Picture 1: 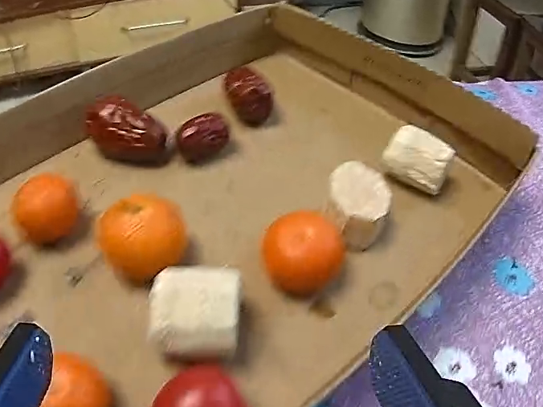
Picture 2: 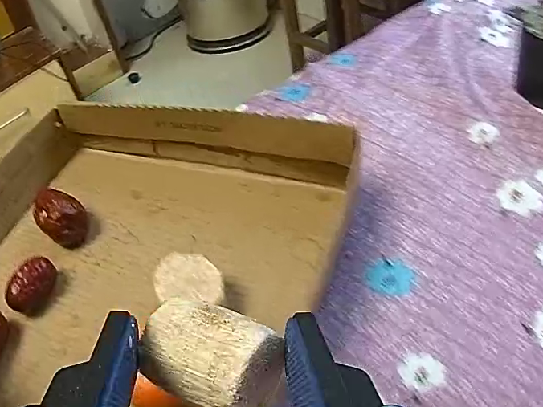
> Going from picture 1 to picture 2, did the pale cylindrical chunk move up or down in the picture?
down
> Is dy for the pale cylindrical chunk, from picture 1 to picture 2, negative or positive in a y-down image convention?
positive
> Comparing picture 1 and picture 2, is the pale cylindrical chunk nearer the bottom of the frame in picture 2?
yes
